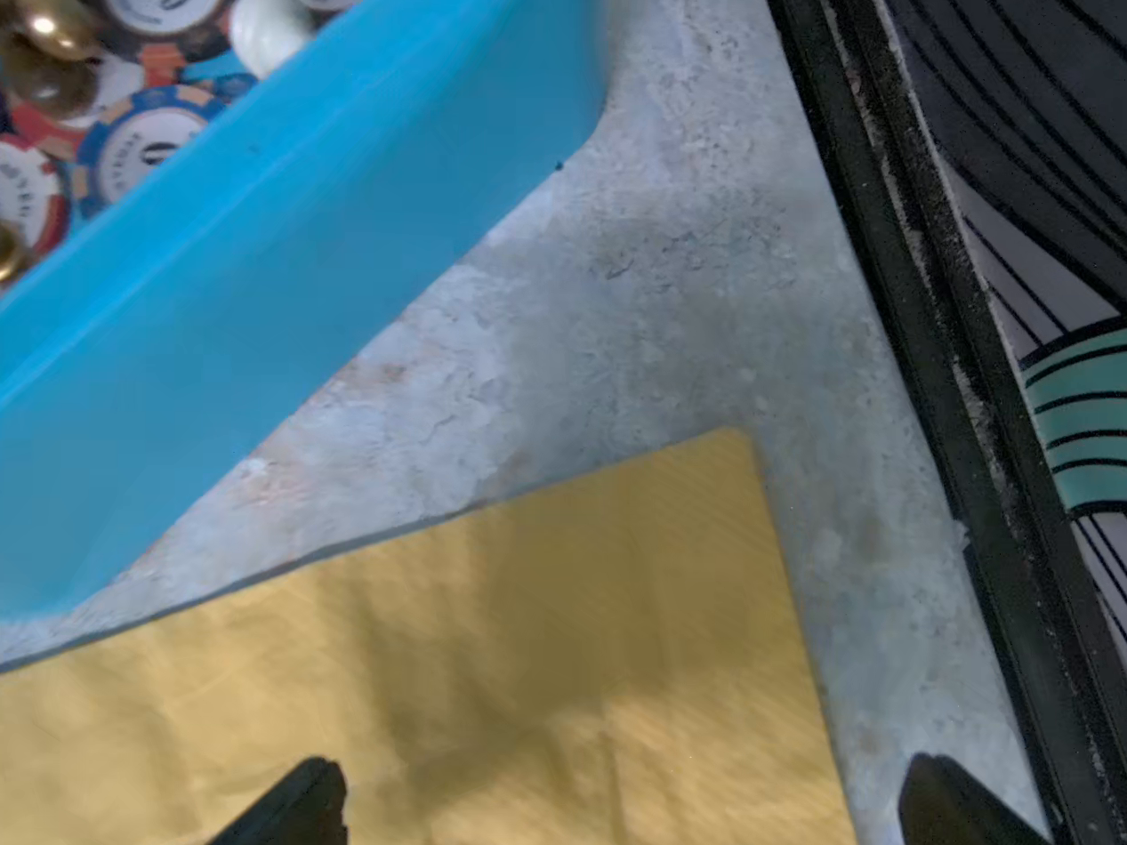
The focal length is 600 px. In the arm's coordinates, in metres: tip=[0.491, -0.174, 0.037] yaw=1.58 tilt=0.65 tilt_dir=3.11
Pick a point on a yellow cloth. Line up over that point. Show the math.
Yellow cloth: pixel (544, 666)
Where the gripper would land: (608, 740)
Error right in the picture: about -0.014 m
Error up in the picture: about 0.014 m
Picture right, in the arm's axes = (cos(yaw), sin(yaw)) = (cos(1.58), sin(1.58)) = (-0.009, 1.000)
Picture up, in the arm's axes = (-sin(yaw), cos(yaw)) = (-1.000, -0.009)
Move = error right * picture right + error up * picture up = -0.014 * (-0.009, 1.000) + 0.014 * (-1.000, -0.009) = (-0.014, -0.014) m
Goal = tip + move = (0.491, -0.174) + (-0.014, -0.014) = (0.477, -0.188) m
Length of the move = sqrt((-0.014)^2 + (-0.014)^2) = 0.01980 m
Lined up before the move (within 0.02 m)? 0.01980 < 0.02, so yes
